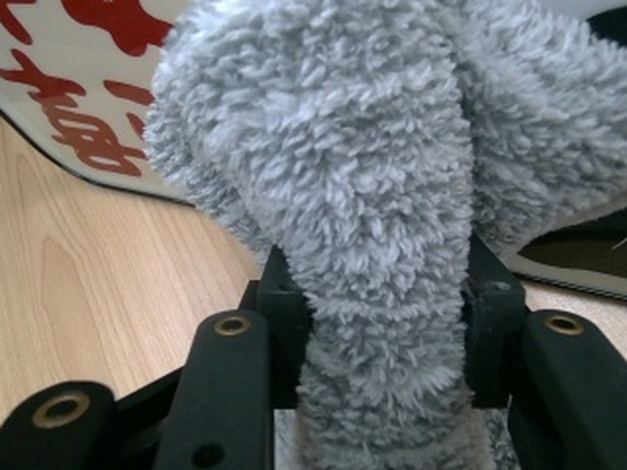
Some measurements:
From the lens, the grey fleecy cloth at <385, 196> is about 73 mm away.
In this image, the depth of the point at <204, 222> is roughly 186 mm.
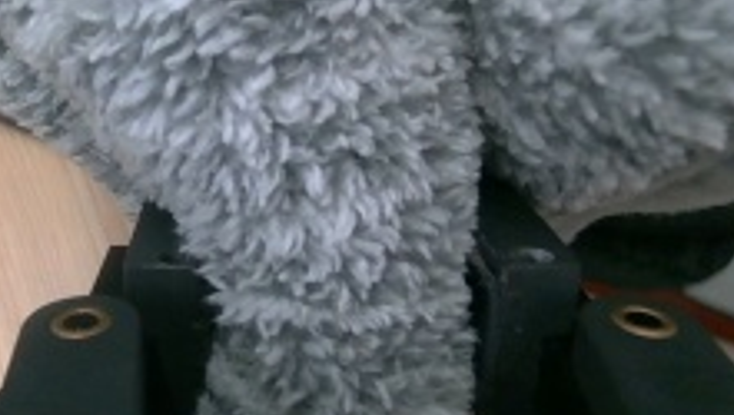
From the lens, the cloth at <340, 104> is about 71 mm away.
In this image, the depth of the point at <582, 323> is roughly 76 mm.
